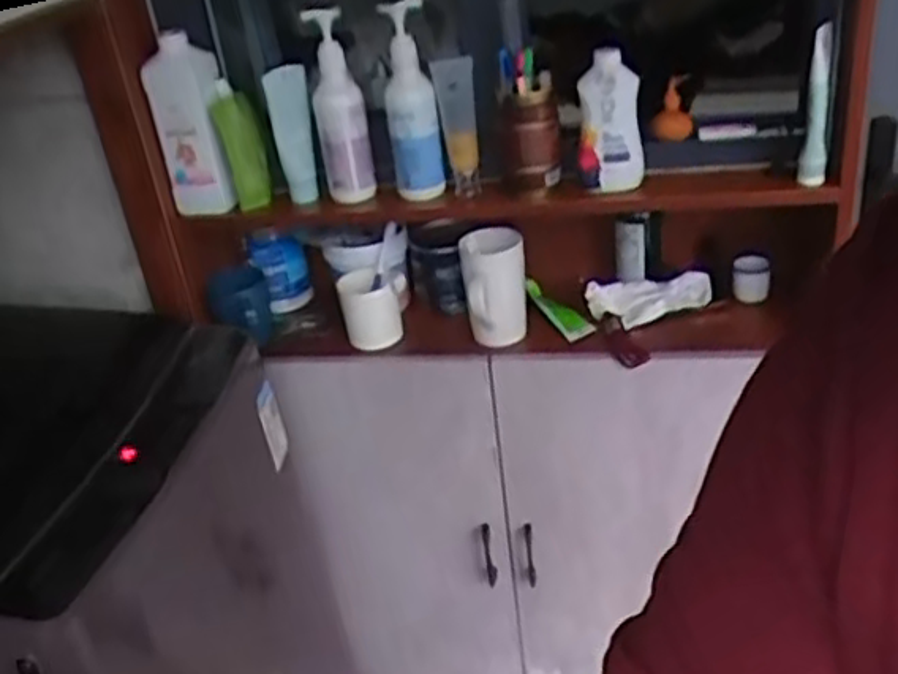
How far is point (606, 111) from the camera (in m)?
1.122
